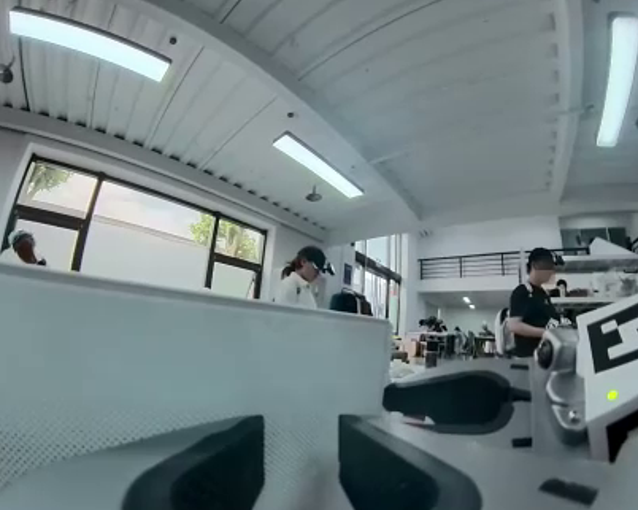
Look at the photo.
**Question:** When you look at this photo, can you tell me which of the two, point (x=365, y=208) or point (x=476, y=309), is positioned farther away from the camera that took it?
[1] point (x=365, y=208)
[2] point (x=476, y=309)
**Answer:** [2] point (x=476, y=309)

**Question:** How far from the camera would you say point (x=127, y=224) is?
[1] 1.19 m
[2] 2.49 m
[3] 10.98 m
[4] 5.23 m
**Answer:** [2] 2.49 m

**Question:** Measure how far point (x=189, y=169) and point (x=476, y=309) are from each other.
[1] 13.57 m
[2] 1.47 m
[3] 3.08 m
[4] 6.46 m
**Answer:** [4] 6.46 m

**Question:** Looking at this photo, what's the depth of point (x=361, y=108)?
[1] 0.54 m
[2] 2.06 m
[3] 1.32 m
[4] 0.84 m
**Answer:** [2] 2.06 m

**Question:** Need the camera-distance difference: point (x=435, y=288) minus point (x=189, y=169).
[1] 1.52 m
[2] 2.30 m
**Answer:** [2] 2.30 m

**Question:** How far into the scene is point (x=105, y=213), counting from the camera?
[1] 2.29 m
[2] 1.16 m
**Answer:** [1] 2.29 m

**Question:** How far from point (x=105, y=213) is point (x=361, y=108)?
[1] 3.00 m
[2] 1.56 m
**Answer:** [1] 3.00 m

